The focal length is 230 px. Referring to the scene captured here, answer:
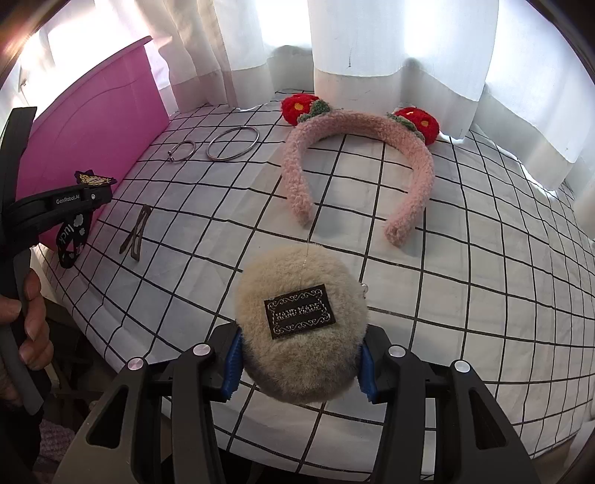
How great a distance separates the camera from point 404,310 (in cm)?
14.7

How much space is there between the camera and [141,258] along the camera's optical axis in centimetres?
19.3

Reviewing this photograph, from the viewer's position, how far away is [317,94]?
247mm

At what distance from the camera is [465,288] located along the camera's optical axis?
147 millimetres

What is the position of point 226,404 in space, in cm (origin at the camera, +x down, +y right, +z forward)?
(10.1, -4.9, 12.4)

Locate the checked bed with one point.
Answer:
(464,298)

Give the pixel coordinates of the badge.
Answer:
(93, 180)

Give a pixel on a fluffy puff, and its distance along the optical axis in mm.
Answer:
(297,328), 88 mm

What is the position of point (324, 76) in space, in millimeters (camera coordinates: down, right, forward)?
(-207, 30, 208)

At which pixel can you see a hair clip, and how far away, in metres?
[136,232], 0.211 metres

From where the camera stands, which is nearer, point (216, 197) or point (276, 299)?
point (276, 299)

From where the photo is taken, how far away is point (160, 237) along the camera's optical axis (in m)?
0.202

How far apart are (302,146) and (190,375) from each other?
211mm

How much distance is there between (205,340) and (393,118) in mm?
279

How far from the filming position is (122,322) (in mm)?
160

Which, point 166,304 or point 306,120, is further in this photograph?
point 306,120

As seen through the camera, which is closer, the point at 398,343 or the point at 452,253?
the point at 398,343

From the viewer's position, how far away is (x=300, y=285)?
0.094 meters

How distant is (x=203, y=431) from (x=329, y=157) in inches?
9.53

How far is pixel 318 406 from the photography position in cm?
12.3

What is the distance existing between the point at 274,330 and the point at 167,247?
0.160 m
